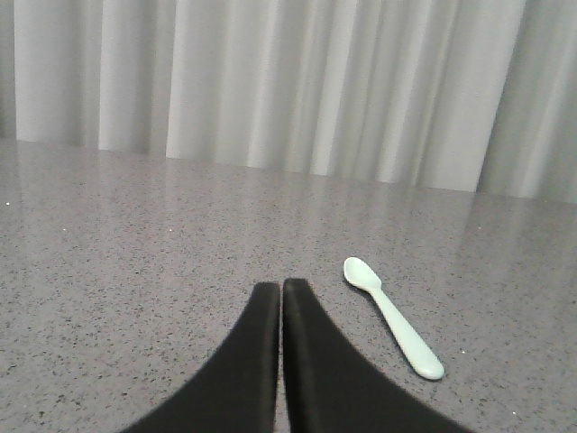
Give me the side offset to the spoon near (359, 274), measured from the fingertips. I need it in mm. It comes to 79 millimeters right.
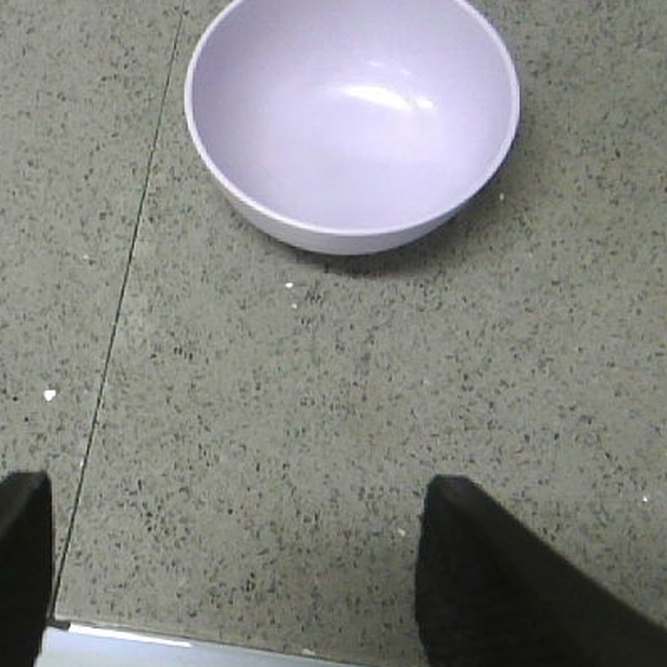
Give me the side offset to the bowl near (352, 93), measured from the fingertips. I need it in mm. It comes to 53 millimeters right.
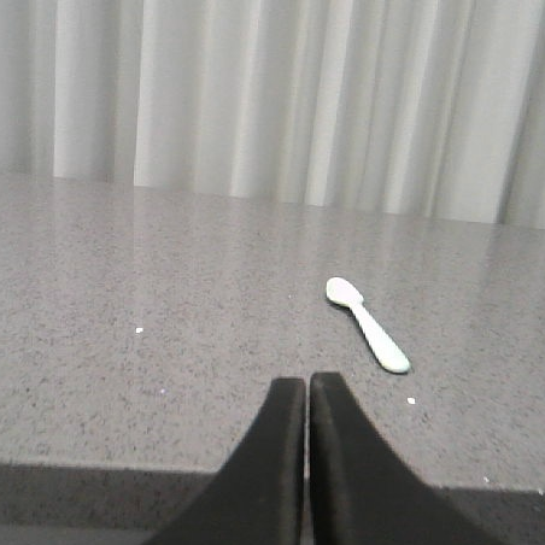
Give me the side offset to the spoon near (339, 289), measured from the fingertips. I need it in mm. It comes to 38 millimeters right.
